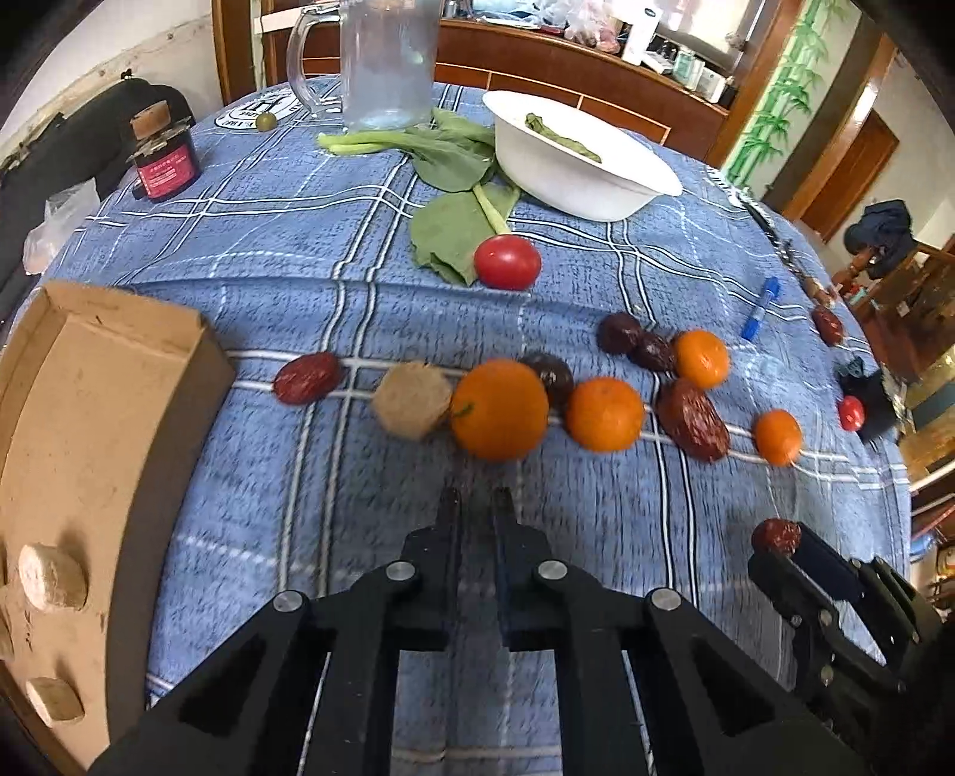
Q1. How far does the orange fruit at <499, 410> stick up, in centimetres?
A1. Its top is 3 cm up.

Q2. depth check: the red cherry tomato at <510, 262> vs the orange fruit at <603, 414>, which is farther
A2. The red cherry tomato.

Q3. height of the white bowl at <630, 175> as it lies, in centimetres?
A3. I'd say 6 cm.

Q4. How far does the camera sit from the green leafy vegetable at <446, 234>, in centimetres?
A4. 19 cm from the camera.

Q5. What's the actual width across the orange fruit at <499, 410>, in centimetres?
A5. 3 cm wide.

